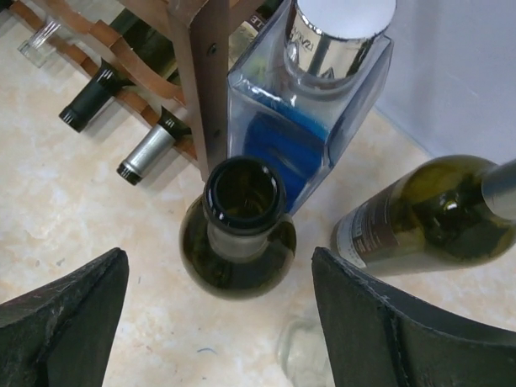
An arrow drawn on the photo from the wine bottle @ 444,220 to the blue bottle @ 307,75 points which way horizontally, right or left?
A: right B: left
B
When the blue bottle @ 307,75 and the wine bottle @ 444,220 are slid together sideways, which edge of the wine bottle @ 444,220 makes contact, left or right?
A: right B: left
B
